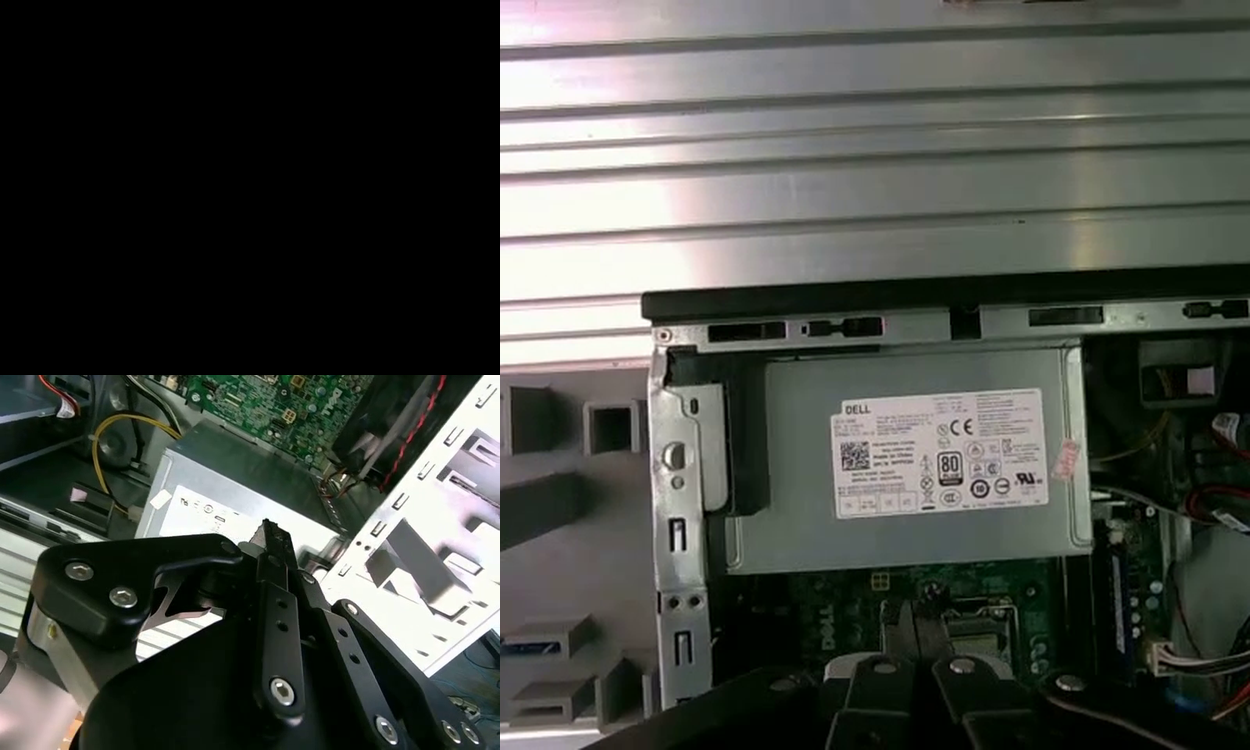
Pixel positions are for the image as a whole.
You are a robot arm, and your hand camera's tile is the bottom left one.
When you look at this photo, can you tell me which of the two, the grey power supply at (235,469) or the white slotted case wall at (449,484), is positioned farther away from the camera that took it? white slotted case wall
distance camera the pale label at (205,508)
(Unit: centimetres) 21.6
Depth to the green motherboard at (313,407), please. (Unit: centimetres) 29.9
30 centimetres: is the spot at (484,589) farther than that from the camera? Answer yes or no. Yes.
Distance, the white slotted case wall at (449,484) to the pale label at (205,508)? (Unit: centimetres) 27.5
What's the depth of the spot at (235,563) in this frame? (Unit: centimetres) 11.4
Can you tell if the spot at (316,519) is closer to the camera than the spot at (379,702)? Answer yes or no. No.
